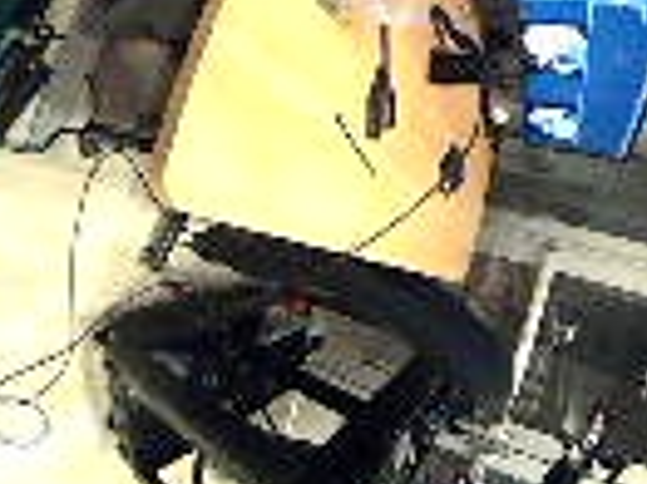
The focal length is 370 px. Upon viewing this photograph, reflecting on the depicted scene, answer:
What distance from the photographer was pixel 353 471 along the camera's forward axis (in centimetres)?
54.6

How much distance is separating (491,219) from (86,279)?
159.9 centimetres

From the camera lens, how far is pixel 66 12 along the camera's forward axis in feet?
2.377

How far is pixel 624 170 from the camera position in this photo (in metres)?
1.324

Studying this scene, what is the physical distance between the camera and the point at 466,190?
105.2cm

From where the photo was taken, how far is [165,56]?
99.5 centimetres

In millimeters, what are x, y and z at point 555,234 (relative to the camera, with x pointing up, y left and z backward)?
(39, -1014, -1462)

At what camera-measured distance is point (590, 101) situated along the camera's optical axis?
92.1cm

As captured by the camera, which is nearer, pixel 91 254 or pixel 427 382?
pixel 427 382

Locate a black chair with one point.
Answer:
[224, 402]

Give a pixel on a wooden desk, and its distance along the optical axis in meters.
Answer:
[298, 32], 0.352 meters

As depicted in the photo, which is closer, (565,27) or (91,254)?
(565,27)

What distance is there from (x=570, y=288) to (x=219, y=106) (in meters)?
1.710

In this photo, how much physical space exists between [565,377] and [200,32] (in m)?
1.843

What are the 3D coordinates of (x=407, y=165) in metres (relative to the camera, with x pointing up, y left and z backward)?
(0.137, -0.150, -0.649)

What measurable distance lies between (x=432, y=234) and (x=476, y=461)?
41.19 inches

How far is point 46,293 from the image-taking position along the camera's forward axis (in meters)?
0.820

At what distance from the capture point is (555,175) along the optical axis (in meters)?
1.512

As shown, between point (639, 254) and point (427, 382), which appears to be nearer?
point (427, 382)
